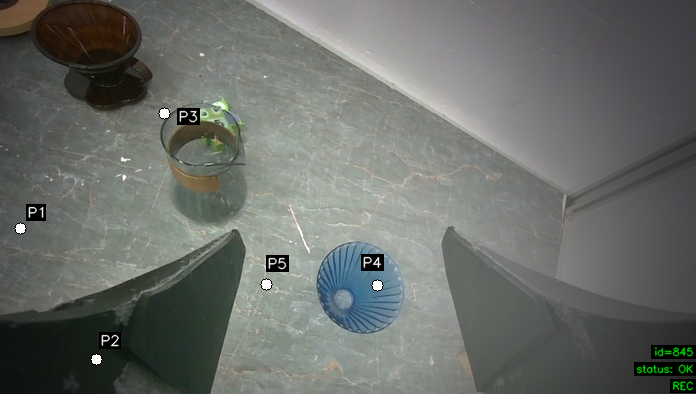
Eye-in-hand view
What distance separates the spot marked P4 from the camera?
That's 40cm.
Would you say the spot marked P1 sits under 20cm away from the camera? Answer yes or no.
no
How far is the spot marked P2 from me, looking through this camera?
The spot marked P2 sits about 6cm away.
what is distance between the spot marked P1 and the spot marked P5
Straight line: 26cm.
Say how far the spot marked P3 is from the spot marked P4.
~36cm
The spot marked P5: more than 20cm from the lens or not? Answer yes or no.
yes
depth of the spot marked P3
Approximately 47cm.
